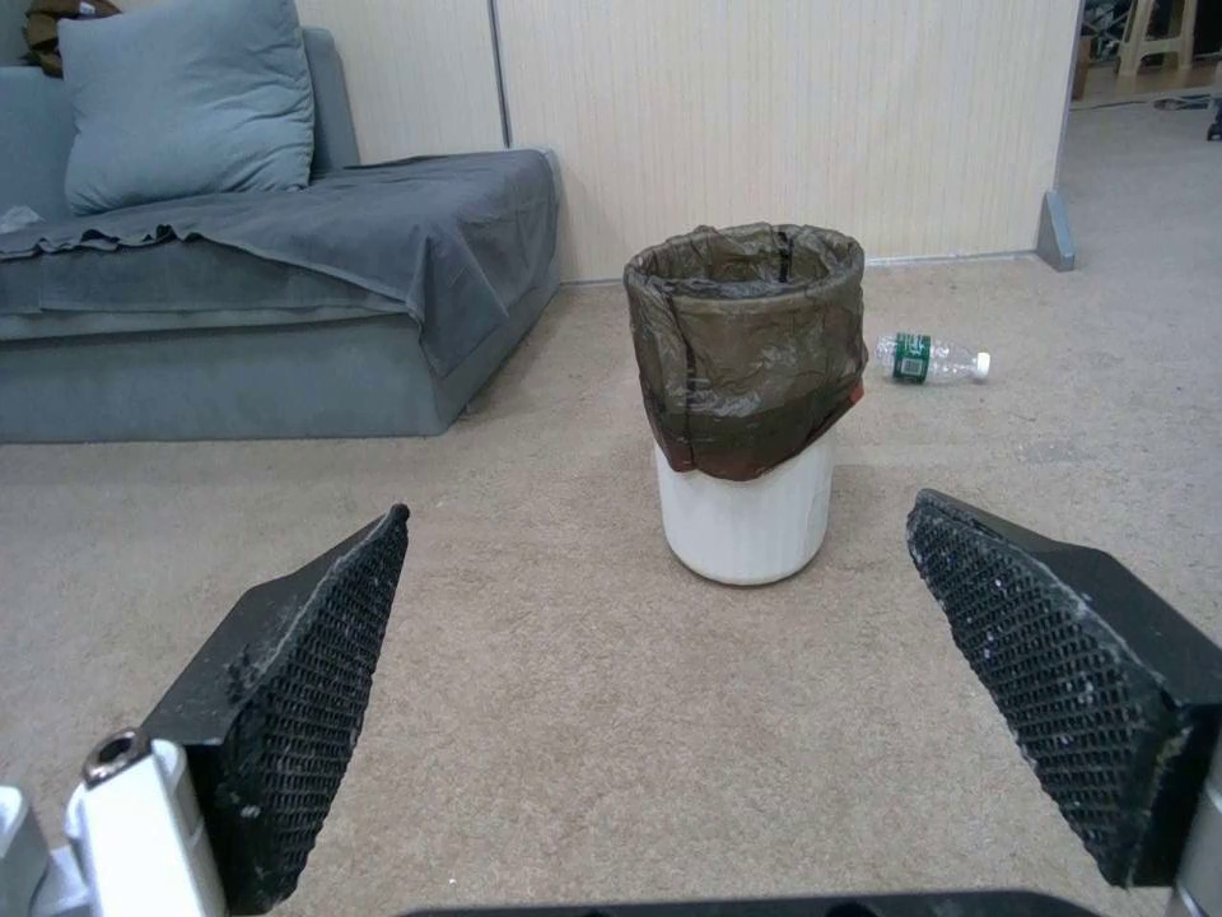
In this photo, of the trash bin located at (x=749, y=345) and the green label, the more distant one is the green label.
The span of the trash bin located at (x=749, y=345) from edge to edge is 22 cm.
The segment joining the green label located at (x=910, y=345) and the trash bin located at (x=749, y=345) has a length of 58 cm.
